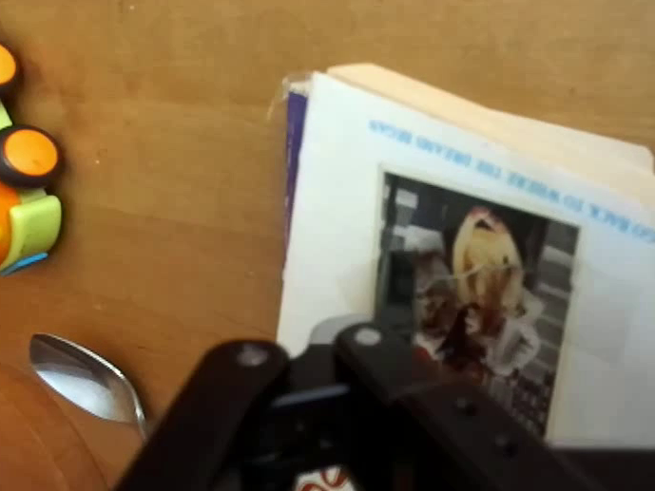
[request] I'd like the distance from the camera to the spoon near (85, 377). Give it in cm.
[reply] 35.8
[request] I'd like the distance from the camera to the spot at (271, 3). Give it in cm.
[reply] 23.1
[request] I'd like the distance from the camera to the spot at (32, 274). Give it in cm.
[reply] 39.1
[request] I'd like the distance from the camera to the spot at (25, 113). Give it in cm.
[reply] 35.0
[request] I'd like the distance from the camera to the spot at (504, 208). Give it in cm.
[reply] 13.1
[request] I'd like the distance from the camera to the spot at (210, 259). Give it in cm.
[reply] 29.3
